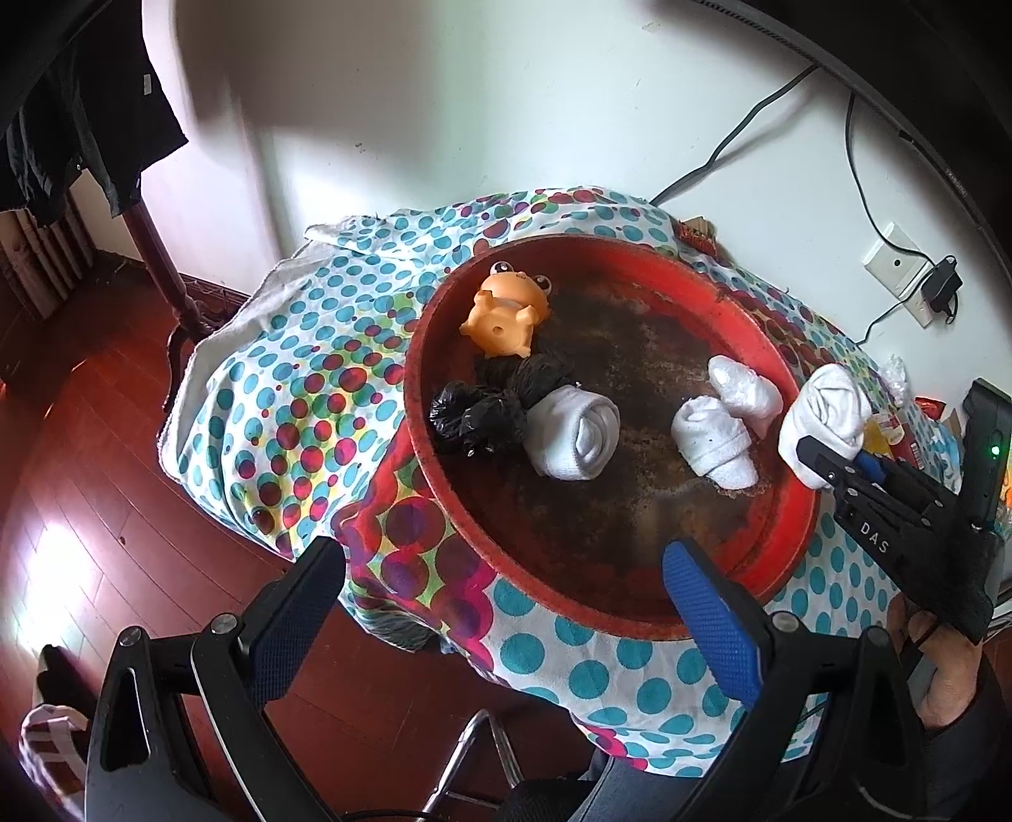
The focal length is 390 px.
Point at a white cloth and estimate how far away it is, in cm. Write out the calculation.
Pixel: (570, 441)
Opposite edges: (566, 480), (576, 387)
Size in pixels = √((576 − 566)² + (480 − 387)²) = 94 px
True size ≈ 5.4 cm
Distance = focal length × true size ÷ size in pixels = 390 × 5.4 ÷ 94 = 22.4 cm
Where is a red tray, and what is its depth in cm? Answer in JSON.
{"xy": [637, 320], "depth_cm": 32.2}
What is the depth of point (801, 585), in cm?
22.5
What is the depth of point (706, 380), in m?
0.303
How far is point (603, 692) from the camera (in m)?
0.181
